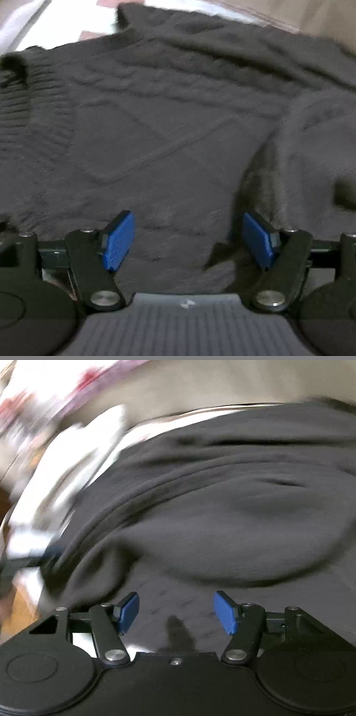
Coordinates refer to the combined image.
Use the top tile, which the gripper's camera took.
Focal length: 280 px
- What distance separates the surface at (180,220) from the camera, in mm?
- 206 mm
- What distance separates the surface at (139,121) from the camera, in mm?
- 237 mm
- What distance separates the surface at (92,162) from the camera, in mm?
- 209 mm
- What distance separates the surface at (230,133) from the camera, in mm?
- 259 mm
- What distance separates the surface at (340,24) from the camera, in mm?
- 437 mm
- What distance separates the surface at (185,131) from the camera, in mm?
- 246 mm
